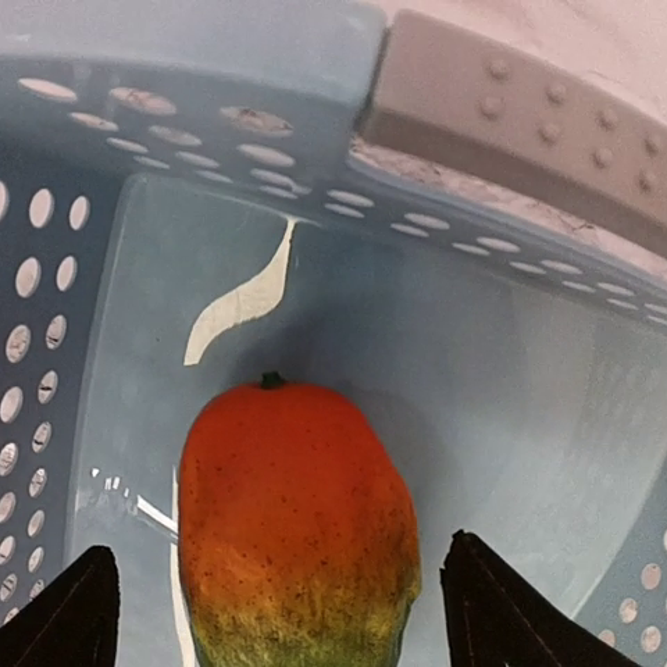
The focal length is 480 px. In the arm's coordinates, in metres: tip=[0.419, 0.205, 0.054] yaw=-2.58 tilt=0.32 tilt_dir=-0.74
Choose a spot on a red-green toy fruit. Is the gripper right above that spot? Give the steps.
Red-green toy fruit: at (291, 506)
Going straight down, the gripper lands at: (277, 572)
Offset right in the image ≈ 0.002 m
Offset up in the image ≈ 0.019 m
Image right, in the arm's axes = (cos(yaw), sin(yaw)) = (cos(-2.58), sin(-2.58)) = (-0.846, -0.533)
Image up, in the arm's axes = (-sin(yaw), cos(yaw)) = (0.533, -0.846)
Move = offset right * image right + offset up * image up = 0.002 * (-0.846, -0.533) + 0.019 * (0.533, -0.846) = (0.008, -0.017) m
Target = tip + move = (0.419, 0.205) + (0.008, -0.017) = (0.427, 0.188) m
Distance to move = sqrt(0.008^2 + (-0.017)^2) = 0.019 m
Lined up (within 0.02 m)? 0.019 < 0.02, so yes
